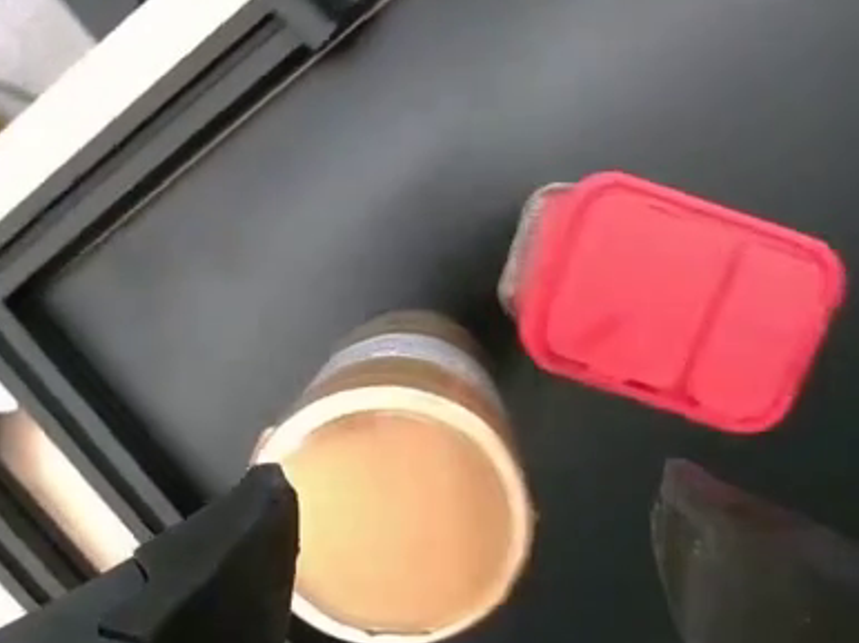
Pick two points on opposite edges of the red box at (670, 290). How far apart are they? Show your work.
Real size ≈ 5.0 cm
Edges: (633, 399), (702, 199)
Apparent size = √((702 − 633)² + (399 − 199)²) = 212 px
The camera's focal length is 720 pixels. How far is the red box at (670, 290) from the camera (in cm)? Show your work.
Distance = focal length × real size ÷ apparent size = 720 × 5.0 ÷ 212 = 17.0 cm
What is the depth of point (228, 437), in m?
0.295
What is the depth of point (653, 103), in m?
0.259
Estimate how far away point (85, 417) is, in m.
0.282
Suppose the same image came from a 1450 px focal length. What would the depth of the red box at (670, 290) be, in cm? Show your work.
Distance = focal length × real size ÷ apparent size = 1450 × 5.0 ÷ 212 = 34.2 cm
